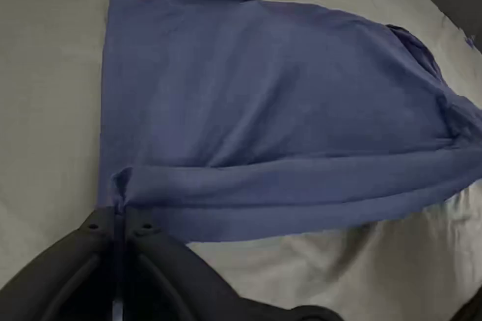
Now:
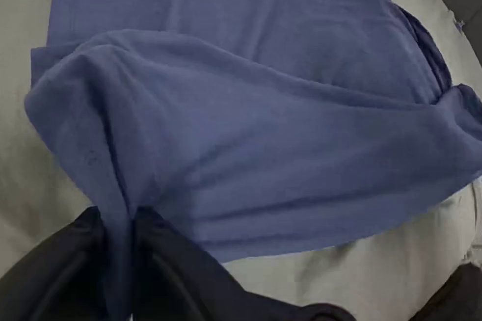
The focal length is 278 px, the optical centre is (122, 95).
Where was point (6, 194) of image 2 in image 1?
[57, 225]
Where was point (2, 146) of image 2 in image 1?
[55, 191]
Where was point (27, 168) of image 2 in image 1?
[74, 207]
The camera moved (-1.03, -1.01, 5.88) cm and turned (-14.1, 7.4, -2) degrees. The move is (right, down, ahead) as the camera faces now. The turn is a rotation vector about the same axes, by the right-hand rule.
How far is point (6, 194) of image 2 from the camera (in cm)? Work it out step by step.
Match in image 1: (57, 225)
Lens distortion: too large to triangulate
Depth by eye ≈ 15.3 cm
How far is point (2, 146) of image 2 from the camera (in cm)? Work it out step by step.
Match in image 1: (55, 191)
Lens distortion: too large to triangulate
Depth by eye ≈ 16.7 cm
